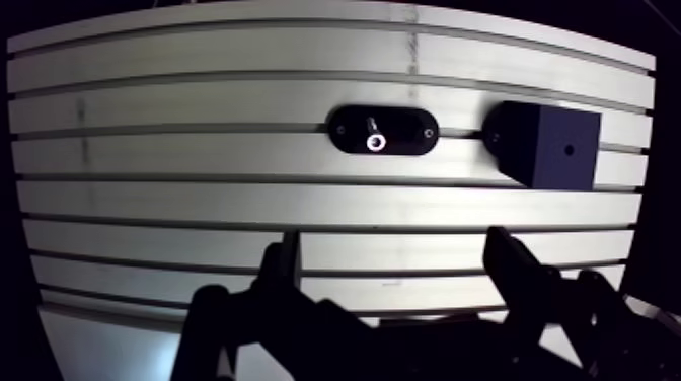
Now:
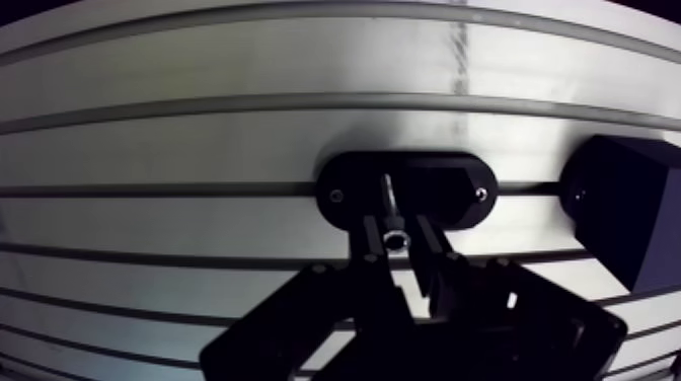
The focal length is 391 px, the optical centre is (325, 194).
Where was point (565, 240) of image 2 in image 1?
[492, 173]
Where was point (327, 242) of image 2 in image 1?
[336, 163]
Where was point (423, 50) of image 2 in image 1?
[391, 48]
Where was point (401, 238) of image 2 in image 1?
[379, 140]
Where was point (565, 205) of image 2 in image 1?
[488, 145]
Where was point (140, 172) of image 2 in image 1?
[213, 115]
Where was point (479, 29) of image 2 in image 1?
[425, 37]
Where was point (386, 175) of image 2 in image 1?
[370, 117]
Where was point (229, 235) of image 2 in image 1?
[269, 158]
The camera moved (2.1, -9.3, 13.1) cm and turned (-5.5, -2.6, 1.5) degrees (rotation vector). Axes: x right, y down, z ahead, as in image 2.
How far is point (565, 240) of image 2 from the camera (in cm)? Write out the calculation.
In image 1: (492, 173)
Lens distortion: too large to triangulate
Depth ≈ 23.1 cm
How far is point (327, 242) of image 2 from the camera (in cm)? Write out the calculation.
In image 1: (336, 163)
Lens distortion: small
Corrected for the turn = (336, 163) rotated by (5.5, 2.6, -1.5) degrees = (353, 124)
Parallax in y = 124 − 242 = -118 px
Pixels from centre = 124 − 194 = -70 px
Depth = (focal length × move down − pixels from centre × move ahead) / parallax = (391 × (-9.3) − (-70) × 13.1) / (-118) = (-3636.3 − (-917)) / (-118) = -2719.3 / (-118) = 23.0 cm
